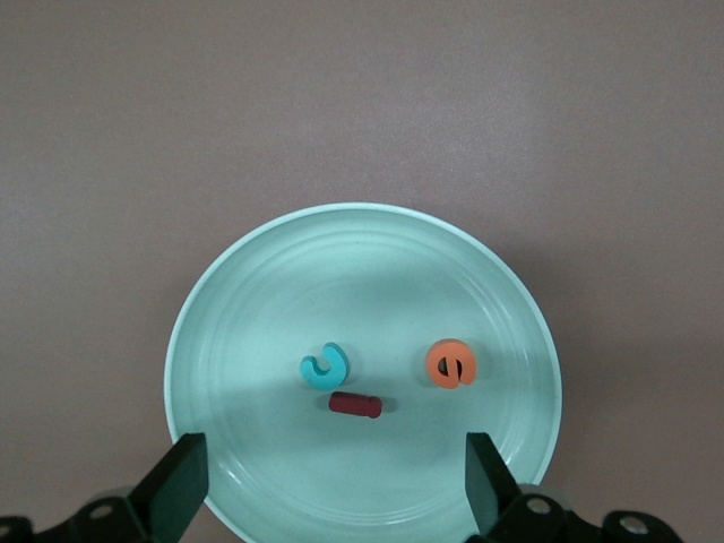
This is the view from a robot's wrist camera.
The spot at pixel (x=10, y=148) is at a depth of 24 centimeters.
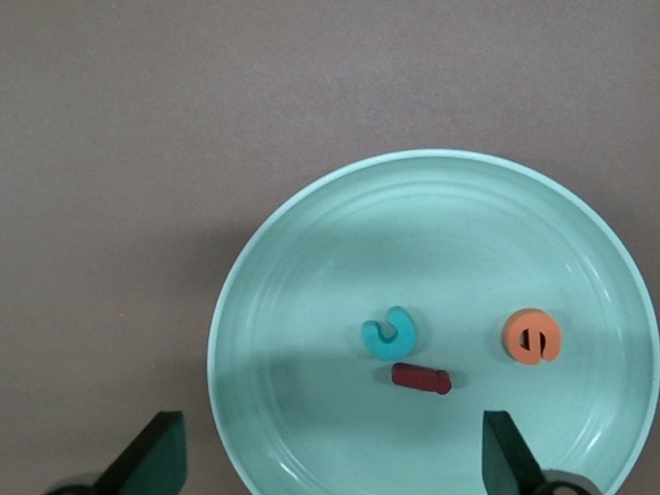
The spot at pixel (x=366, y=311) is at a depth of 24 centimeters.
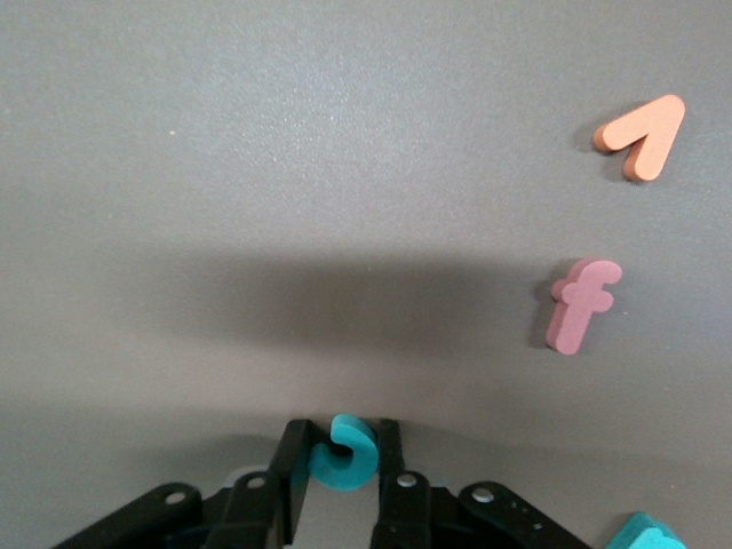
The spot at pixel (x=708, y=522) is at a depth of 16 centimeters.
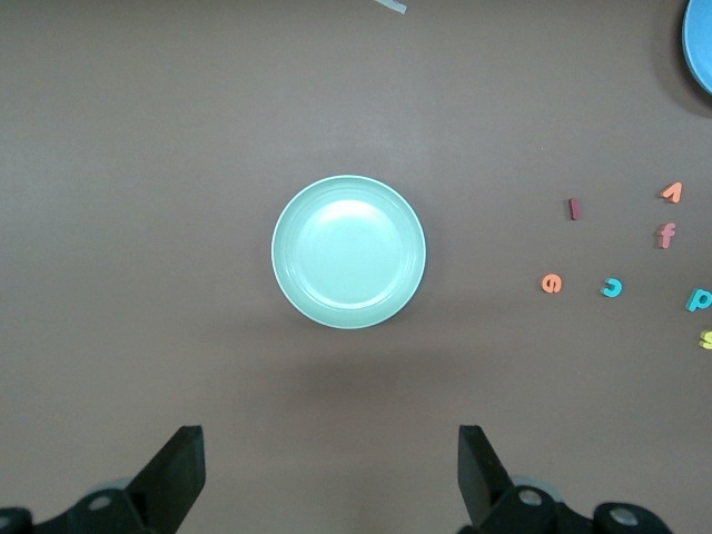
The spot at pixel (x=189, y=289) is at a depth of 59 centimeters.
